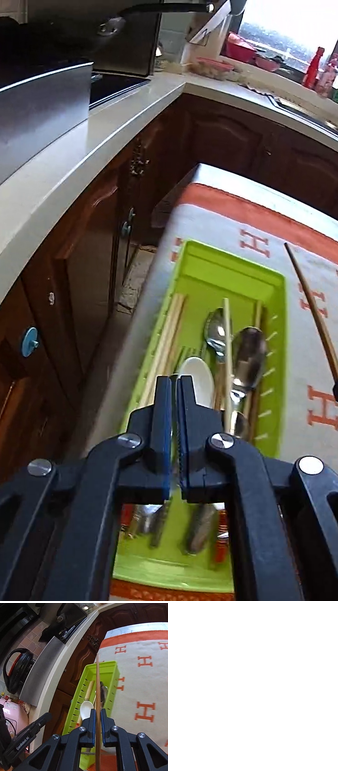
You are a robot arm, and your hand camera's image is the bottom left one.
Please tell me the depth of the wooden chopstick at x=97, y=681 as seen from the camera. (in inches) around 6.2 inches
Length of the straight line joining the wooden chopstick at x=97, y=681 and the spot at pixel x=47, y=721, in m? around 0.140 metres
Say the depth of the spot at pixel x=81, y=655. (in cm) around 48.2 centimetres
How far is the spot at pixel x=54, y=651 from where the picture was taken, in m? around 0.398 metres
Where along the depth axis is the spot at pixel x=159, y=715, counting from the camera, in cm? around 12.3 centimetres
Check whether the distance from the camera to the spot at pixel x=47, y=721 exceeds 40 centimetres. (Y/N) N
